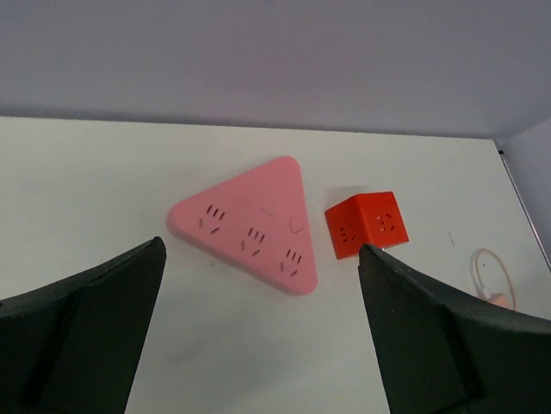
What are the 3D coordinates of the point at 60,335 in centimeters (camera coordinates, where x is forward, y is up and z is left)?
(7.8, -2.9, 5.0)

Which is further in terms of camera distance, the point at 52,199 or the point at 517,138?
the point at 517,138

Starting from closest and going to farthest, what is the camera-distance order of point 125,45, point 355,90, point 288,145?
1. point 125,45
2. point 355,90
3. point 288,145

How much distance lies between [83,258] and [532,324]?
285 mm

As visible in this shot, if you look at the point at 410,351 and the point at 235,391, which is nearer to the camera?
the point at 410,351

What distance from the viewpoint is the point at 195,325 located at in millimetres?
288

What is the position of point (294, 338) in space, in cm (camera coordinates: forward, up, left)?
(32.7, -12.5, -2.0)

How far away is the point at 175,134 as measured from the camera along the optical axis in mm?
337

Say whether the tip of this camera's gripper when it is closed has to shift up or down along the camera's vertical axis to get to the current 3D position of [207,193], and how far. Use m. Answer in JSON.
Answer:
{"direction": "up", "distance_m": 0.031}

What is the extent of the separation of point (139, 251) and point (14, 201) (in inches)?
7.84

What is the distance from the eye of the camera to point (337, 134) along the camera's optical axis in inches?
17.76

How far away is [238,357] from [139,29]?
26.6cm

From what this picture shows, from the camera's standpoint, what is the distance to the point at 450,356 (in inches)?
2.80

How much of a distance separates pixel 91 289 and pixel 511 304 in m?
0.599

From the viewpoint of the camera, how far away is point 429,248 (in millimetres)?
461

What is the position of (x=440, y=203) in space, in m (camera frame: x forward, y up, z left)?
(0.508, 0.009, -0.252)

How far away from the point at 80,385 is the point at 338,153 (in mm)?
396

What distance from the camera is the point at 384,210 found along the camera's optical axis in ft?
1.174

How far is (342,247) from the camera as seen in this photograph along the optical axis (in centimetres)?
37.4

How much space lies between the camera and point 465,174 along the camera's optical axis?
566mm

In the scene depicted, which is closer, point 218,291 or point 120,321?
point 120,321

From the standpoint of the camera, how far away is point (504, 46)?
34.4 cm

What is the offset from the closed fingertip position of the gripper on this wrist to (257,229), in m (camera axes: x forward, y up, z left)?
(0.159, -0.001, 0.009)

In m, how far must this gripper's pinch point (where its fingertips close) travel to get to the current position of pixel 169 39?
0.172

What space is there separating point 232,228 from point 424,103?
0.311m

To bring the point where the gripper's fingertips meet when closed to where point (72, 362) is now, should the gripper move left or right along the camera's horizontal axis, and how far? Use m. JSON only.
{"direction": "left", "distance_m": 0.044}

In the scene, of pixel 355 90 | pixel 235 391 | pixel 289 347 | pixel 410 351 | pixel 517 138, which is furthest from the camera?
pixel 517 138
